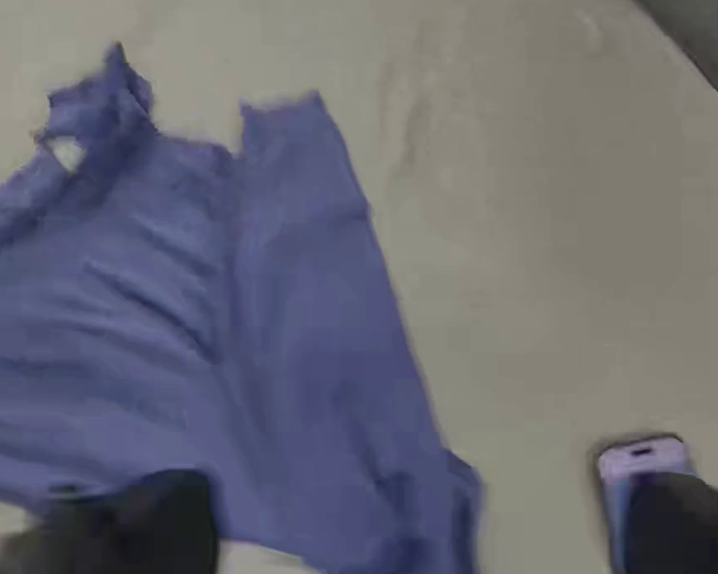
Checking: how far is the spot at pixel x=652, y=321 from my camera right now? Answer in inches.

Depth: 12.9 in.

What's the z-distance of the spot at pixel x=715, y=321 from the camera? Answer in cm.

Maybe 32.6 cm.

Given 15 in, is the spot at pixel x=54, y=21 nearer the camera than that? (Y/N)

N

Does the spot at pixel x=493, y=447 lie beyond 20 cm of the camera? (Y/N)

Y

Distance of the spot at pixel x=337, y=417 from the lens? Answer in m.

Roughly 0.284 m from the viewpoint.

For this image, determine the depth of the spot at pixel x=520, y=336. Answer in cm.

That's 32.3 cm.

